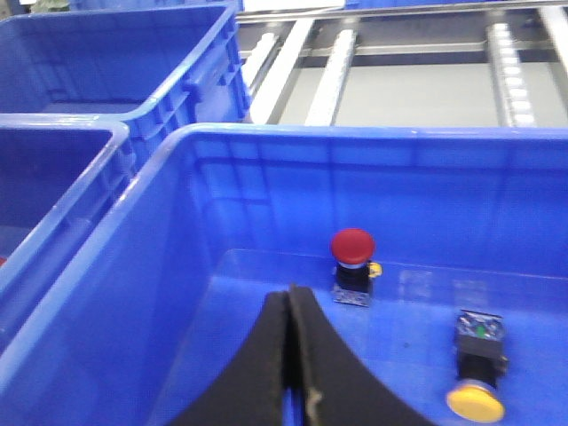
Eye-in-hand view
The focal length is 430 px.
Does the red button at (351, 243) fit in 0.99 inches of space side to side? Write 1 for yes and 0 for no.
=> 0
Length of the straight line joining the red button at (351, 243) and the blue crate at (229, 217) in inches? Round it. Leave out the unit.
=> 6
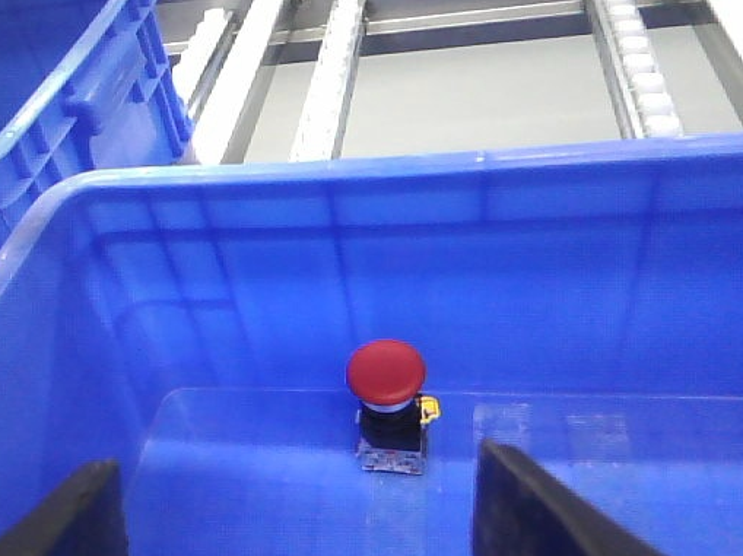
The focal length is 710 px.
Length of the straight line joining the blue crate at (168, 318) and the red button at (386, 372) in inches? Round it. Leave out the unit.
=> 5
